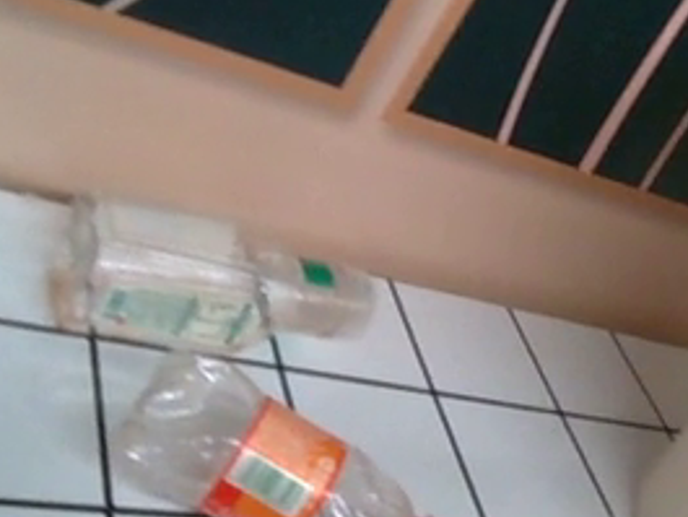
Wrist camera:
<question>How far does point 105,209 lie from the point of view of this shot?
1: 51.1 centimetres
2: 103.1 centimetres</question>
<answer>1: 51.1 centimetres</answer>
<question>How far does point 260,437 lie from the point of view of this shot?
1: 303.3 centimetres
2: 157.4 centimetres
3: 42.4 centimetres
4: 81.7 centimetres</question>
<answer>3: 42.4 centimetres</answer>
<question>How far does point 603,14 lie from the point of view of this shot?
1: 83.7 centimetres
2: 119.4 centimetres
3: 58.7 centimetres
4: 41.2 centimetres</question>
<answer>3: 58.7 centimetres</answer>
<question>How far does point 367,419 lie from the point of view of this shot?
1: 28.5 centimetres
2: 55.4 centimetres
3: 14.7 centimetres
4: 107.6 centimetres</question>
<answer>2: 55.4 centimetres</answer>
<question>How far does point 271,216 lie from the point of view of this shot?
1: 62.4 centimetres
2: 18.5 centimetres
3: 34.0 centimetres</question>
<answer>1: 62.4 centimetres</answer>
